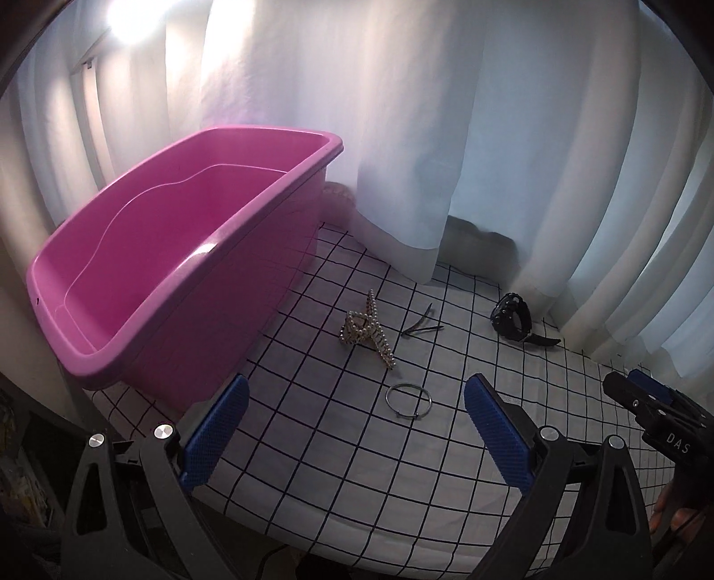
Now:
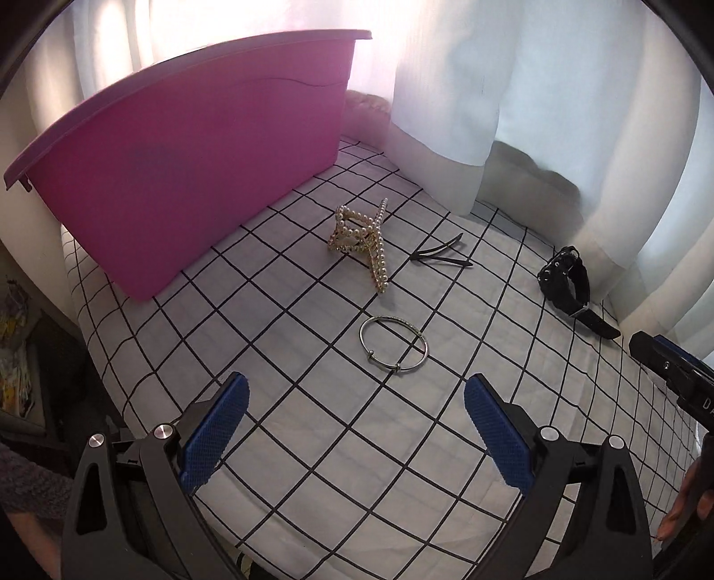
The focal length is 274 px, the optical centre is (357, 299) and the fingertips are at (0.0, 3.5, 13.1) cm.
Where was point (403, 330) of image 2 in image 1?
[411, 390]
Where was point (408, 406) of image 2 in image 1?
[429, 436]
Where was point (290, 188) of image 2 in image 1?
[286, 289]
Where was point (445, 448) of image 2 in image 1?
[459, 454]
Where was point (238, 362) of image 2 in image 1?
[312, 444]
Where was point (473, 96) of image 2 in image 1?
[432, 198]
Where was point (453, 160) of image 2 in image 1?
[418, 248]
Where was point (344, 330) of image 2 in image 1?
[375, 401]
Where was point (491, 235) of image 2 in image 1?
[451, 295]
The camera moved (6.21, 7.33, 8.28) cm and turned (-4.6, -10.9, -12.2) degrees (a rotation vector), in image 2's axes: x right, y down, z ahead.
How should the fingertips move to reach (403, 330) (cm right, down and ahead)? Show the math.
Same point in image 1: (411, 390)
Lens distortion: too large to triangulate
Depth by eye ≈ 21.0 cm
Right of the camera = (x - centre x) * depth / focal length = (403 - 357) * 21.0 / 274 = 3.5 cm
Down from the camera = (y - centre y) * depth / focal length = (330 - 299) * 21.0 / 274 = 2.4 cm
Offset = (right, down, depth) - fingertips = (3.5, 2.4, 21.0) - (0.0, 3.5, 13.1) = (3.5, -1.1, 7.9) cm
Between the fingers? no
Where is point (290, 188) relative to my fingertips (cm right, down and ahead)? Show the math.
Same point in image 1: (286, 289)
Lens distortion: too large to triangulate
Depth by eye ≈ 28.9 cm
Right of the camera ≈ -7.7 cm
Down from the camera ≈ -12.6 cm
Offset = (right, down, depth) - fingertips = (-7.7, -12.6, 28.9) - (0.0, 3.5, 13.1) = (-7.7, -16.1, 15.8) cm
Between the fingers? no
